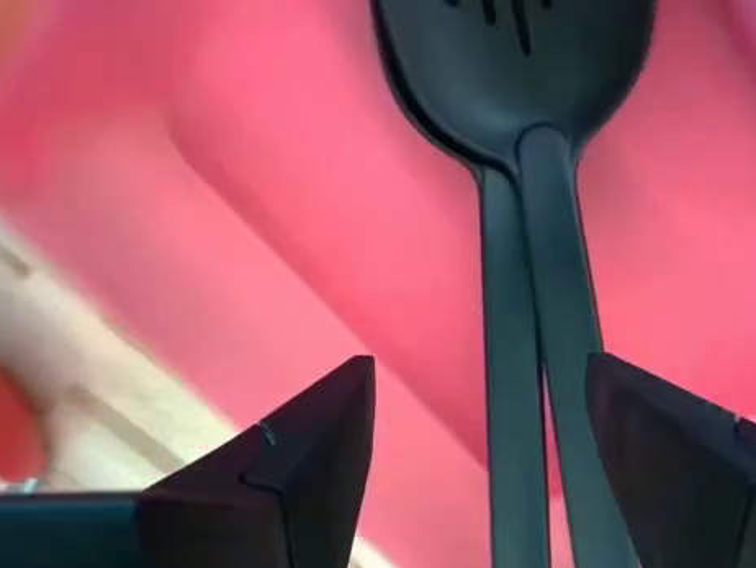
> Say whether the pink bin located at (329,213) is left of the gripper. True or false?
true
> How deep is the pink bin located at (329,213) relative to the fingertips, in the gripper's pointing direction, in centimetres? Round it.
10 cm
